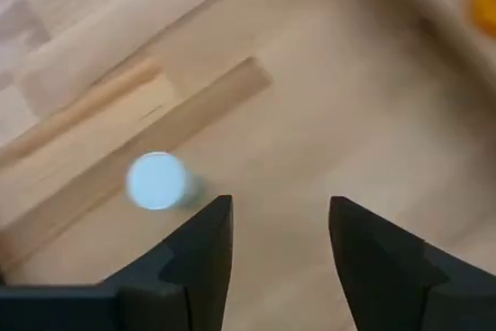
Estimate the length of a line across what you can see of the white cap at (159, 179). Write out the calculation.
Physical span ~ 2.6 cm
Edges: (159, 152), (159, 208)
Apparent span = 208 - 152 = 56 px
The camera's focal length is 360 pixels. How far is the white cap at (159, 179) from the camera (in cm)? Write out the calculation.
Distance = focal length * physical span / apparent span = 360 * 2.6 / 56 = 16.7 cm
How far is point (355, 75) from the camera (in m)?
0.228
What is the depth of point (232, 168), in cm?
22.2
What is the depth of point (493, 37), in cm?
18.1
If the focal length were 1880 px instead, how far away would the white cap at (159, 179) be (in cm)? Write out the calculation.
Distance = focal length * physical span / apparent span = 1880 * 2.6 / 56 = 87.3 cm
